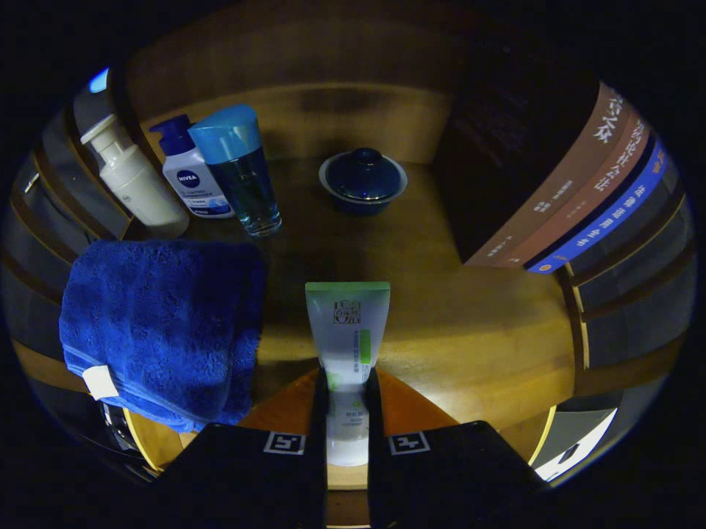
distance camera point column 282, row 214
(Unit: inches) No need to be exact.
9 in or so.
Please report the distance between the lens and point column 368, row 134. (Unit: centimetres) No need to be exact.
23 cm or so.
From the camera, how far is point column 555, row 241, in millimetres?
Roughly 158 mm.
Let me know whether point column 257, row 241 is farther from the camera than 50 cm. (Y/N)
N
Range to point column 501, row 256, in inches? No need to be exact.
Approximately 7 in.
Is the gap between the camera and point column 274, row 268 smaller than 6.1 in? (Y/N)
N
